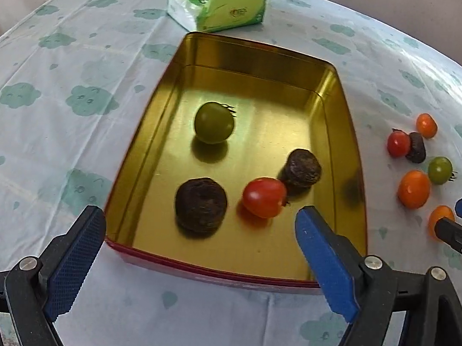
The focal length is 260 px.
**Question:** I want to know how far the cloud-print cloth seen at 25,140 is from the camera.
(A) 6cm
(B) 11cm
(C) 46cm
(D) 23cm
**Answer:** (D) 23cm

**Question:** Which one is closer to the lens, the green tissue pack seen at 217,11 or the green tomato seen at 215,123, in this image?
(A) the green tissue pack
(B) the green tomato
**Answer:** (B) the green tomato

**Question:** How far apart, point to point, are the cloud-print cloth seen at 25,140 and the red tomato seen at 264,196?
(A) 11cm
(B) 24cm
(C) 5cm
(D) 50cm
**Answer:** (B) 24cm

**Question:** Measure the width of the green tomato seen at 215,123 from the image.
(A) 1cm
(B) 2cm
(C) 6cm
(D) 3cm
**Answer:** (D) 3cm

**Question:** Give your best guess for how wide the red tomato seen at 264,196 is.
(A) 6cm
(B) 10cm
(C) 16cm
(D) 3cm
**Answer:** (D) 3cm

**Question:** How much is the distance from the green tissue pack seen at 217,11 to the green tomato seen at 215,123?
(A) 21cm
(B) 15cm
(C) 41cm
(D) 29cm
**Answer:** (A) 21cm

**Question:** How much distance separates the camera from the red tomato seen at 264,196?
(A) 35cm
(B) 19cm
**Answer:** (B) 19cm

